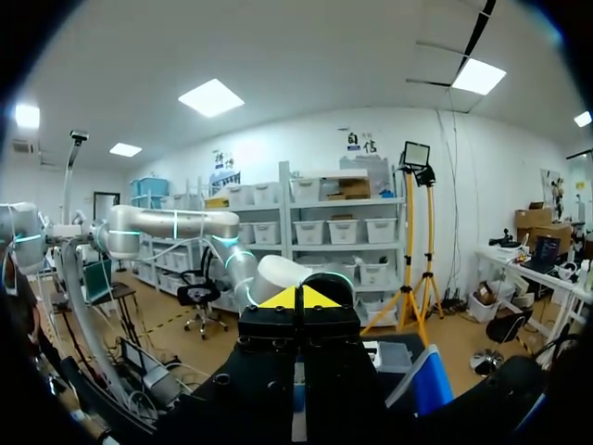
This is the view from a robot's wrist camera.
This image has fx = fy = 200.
<question>What depth would a depth sensor at the camera report for pixel 429,315?</question>
<answer>1.72 m.</answer>
<question>What's the distance to pixel 378,114 from the camera position?</question>
<answer>2.15 m.</answer>
<question>Please estimate how far pixel 410,345 lies from pixel 346,107.</question>
<answer>2.59 m.</answer>
<question>distance camera pixel 385,273</question>
<answer>1.65 m.</answer>
<question>Pixel 410,345 further away than pixel 346,107? Write 1 for yes and 0 for no.</question>
<answer>0</answer>
